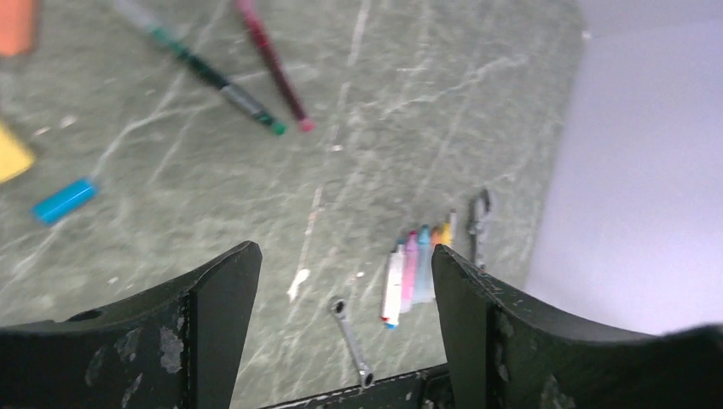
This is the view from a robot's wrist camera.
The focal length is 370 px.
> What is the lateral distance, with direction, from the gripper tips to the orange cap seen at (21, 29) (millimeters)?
The side-to-side move that centers the gripper on the orange cap seen at (21, 29) is 163 mm left.
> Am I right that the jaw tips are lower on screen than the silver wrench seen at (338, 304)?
No.
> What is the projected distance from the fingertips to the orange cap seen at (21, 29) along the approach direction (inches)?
Only counting the approach direction, the orange cap seen at (21, 29) is forward of the fingertip plane by 4.0 in.
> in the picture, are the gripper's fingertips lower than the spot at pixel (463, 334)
No.
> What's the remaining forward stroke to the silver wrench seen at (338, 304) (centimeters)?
Along the gripper's pointing direction, the silver wrench seen at (338, 304) lies ahead of the fingertips by 8.3 cm.
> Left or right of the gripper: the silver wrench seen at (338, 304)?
Horizontally, the silver wrench seen at (338, 304) is offset from the gripper to the left.
